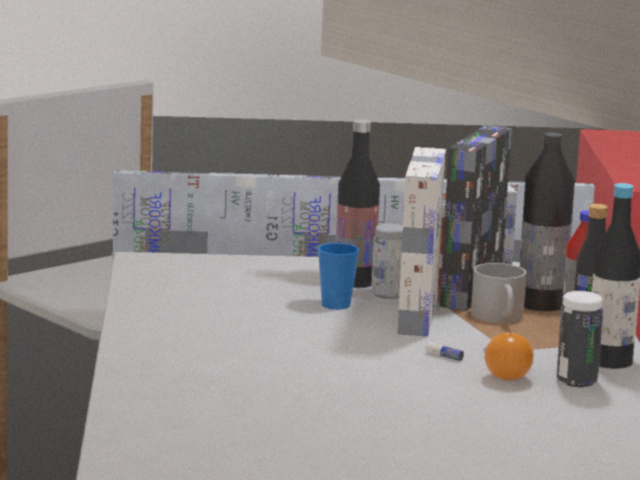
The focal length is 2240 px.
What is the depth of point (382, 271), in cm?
398.3
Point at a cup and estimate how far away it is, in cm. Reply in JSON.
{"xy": [337, 274], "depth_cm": 390.1}
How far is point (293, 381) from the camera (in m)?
3.560
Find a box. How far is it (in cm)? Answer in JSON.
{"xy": [421, 241], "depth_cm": 375.7}
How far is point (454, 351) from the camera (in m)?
3.683
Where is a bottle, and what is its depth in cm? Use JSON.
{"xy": [546, 226], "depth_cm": 392.1}
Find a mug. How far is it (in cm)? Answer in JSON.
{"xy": [498, 293], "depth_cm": 387.4}
